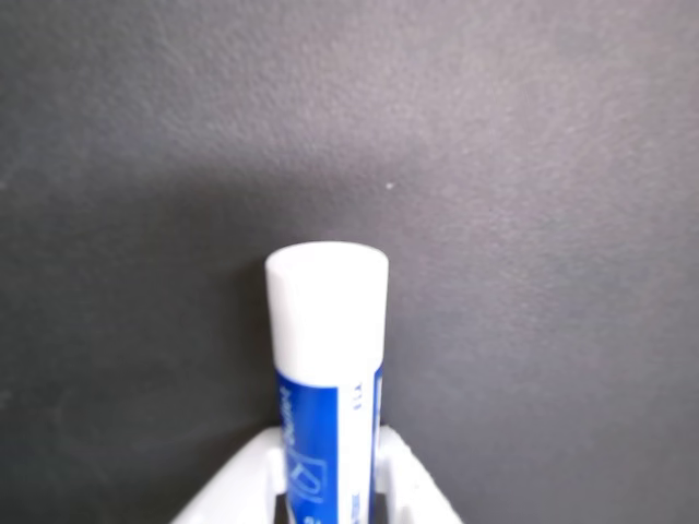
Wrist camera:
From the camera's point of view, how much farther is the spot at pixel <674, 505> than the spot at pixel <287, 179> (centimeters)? 2.8
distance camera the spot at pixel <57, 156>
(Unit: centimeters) 6.4
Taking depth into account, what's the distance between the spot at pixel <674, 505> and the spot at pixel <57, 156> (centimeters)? 15.7
